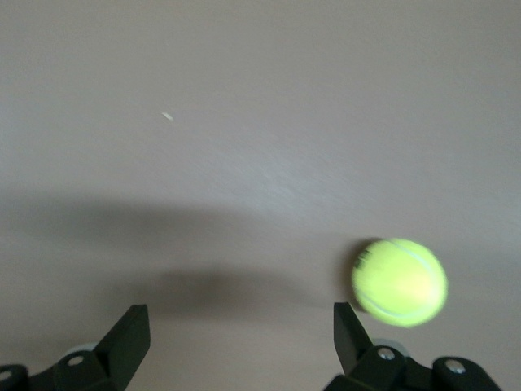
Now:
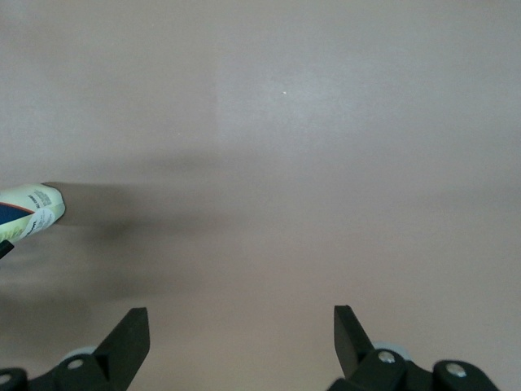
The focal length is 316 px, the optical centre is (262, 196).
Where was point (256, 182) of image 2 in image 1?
[60, 280]
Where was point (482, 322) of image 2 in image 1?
out of view
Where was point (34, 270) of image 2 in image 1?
out of view
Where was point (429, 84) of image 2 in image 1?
[428, 160]
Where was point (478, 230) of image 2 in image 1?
out of view
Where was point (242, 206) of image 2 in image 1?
[17, 327]
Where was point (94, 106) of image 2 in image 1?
out of view
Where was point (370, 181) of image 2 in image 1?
[301, 320]
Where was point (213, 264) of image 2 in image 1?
out of view
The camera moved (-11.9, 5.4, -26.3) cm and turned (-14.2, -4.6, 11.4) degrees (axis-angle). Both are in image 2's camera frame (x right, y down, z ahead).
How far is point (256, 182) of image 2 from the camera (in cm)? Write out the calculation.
In image 1: (60, 280)
Lens distortion: small
With the camera's turn undone = (60, 280) rotated by (14.2, 4.6, -11.4) degrees = (113, 231)
Shift in x = 113 - 256 = -143 px
Pixels from centre = 113 - 262 = -149 px
Depth = (focal length * move right - pixels from centre * move ahead) / shift = (316 * (-11.9) - (-149) * (-26.3)) / (-143) = (-3760.4 - 3918.7) / (-143) = -7679.1 / (-143) = 53.7 cm
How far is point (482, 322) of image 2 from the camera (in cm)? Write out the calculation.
In image 1: out of view, so can't triangulate
Depth ~ 62.6 cm
